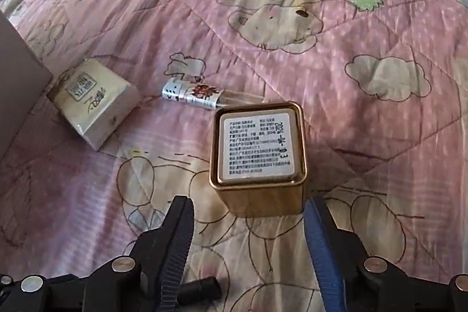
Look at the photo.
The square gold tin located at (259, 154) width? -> 46 millimetres
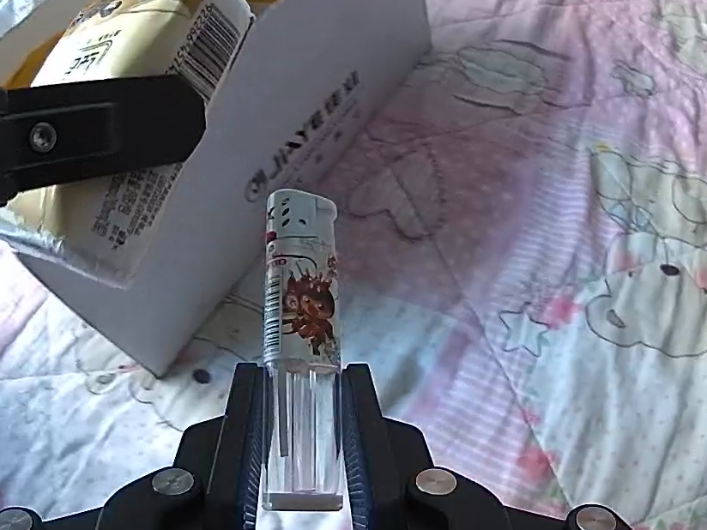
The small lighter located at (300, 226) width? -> 18 millimetres
